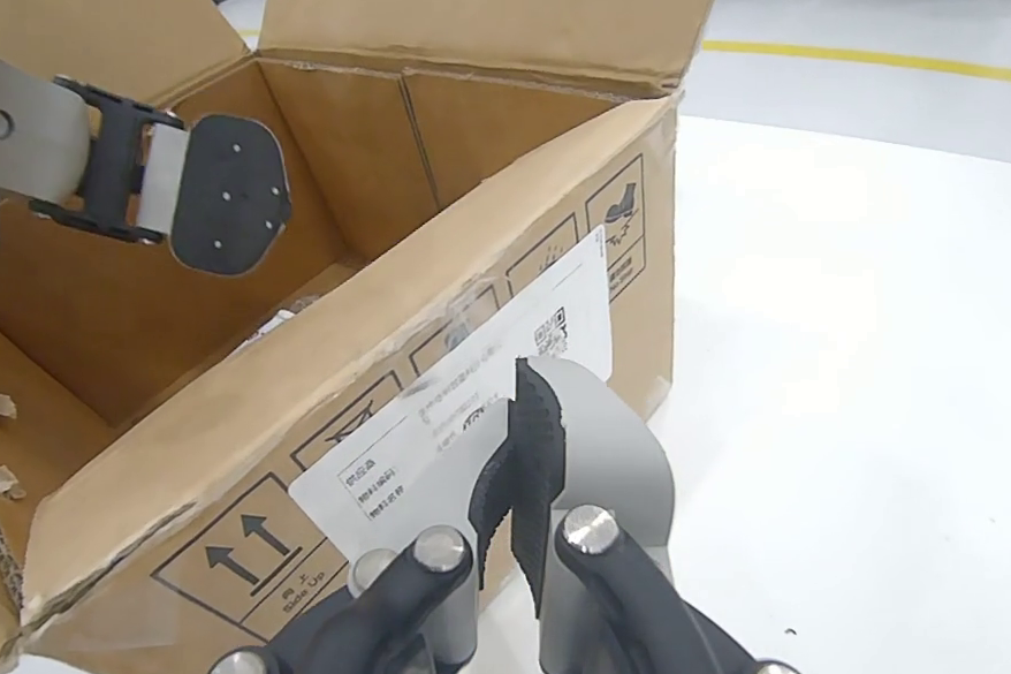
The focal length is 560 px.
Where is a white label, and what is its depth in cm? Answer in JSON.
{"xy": [450, 370], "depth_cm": 16.0}
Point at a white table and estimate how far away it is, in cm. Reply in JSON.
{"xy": [957, 391], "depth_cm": 27.2}
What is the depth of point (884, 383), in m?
0.284
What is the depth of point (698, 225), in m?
0.395
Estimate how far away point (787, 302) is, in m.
0.332
